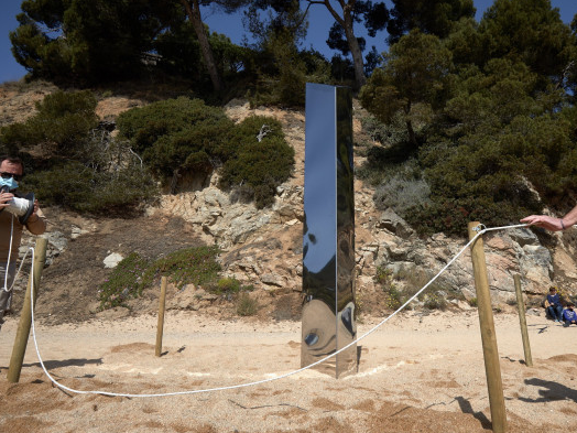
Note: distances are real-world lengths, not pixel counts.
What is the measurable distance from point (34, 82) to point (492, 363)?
87.1ft

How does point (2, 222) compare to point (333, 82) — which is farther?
point (333, 82)

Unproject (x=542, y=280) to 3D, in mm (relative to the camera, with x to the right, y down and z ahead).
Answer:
(6606, 1660, 9727)

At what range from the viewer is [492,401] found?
220 centimetres

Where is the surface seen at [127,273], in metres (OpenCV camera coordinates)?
(-4.09, 1.45, 10.64)

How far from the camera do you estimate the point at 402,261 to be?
10059 millimetres

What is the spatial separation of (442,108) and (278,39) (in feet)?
28.9

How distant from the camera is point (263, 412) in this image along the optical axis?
8.91 feet

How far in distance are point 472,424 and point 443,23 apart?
2137cm

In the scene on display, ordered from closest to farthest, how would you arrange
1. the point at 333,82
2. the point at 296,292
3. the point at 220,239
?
the point at 296,292, the point at 220,239, the point at 333,82

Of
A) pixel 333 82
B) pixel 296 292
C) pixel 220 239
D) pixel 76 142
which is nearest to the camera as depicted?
pixel 296 292

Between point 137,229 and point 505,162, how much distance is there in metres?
11.5

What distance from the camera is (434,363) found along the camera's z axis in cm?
443

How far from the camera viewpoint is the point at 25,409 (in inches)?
110

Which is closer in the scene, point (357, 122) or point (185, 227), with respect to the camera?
point (185, 227)

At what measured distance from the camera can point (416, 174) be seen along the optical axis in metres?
12.7

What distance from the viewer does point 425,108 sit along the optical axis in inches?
529

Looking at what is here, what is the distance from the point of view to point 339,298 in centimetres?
402

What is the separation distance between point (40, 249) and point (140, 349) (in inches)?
108

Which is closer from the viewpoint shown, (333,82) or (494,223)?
(494,223)

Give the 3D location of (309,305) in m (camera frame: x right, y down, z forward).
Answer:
(0.24, 0.93, 4.19)

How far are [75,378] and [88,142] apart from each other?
13621mm

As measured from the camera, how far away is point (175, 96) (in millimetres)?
19880
